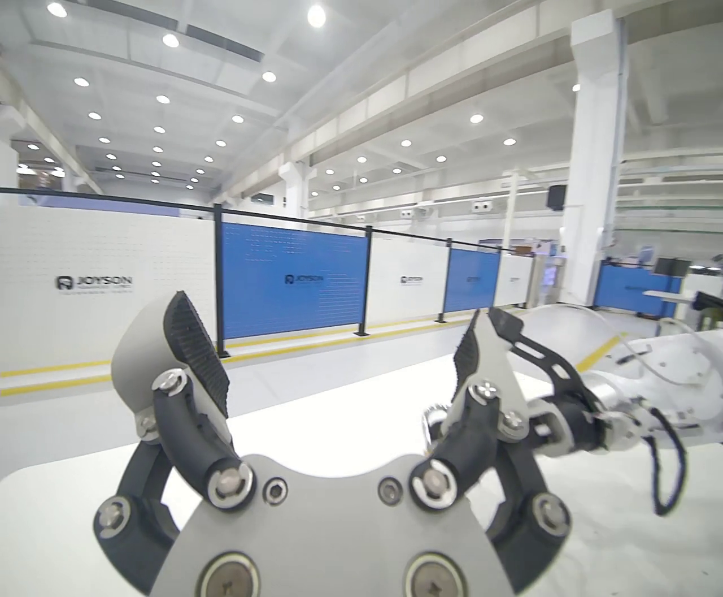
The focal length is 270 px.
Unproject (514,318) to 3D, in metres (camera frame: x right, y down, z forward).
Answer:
(0.176, 0.017, 0.270)

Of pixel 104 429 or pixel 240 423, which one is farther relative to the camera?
pixel 104 429

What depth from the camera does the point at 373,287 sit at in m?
2.961

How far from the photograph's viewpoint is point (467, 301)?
13.415 feet

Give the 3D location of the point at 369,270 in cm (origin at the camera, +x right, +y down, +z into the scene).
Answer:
(28.9, -33.0, 287.7)

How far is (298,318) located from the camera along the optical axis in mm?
2489

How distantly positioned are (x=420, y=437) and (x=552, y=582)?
0.751 feet

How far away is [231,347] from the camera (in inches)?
85.78

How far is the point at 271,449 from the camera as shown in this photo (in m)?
0.391

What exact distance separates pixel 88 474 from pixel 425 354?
248.2 cm

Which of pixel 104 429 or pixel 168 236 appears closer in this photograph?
pixel 104 429

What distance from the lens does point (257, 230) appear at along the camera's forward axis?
213.4 cm

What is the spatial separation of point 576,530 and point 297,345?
226.6cm

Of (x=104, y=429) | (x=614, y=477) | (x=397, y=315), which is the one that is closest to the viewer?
(x=614, y=477)

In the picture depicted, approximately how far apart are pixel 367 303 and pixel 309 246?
935 mm

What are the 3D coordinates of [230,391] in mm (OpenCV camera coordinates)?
(-682, 548, 1636)

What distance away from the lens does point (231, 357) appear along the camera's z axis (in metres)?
2.079

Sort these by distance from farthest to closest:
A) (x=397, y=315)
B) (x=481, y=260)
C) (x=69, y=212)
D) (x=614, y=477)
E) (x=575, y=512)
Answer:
(x=481, y=260) > (x=397, y=315) > (x=69, y=212) > (x=614, y=477) > (x=575, y=512)

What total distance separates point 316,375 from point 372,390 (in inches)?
56.48

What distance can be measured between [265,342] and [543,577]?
7.477 ft

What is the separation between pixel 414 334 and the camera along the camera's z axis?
308.6 cm

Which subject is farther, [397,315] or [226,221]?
[397,315]

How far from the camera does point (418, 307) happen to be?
3493 millimetres
